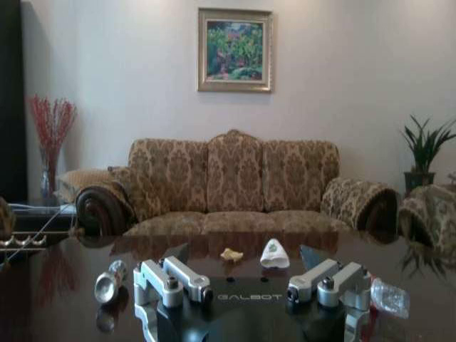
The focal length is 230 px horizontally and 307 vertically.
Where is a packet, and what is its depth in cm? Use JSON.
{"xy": [274, 254], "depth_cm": 84.3}
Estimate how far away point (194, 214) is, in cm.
197.5
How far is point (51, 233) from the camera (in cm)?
168.8
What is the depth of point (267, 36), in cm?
254.0
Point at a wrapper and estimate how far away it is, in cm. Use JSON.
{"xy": [387, 295], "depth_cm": 57.0}
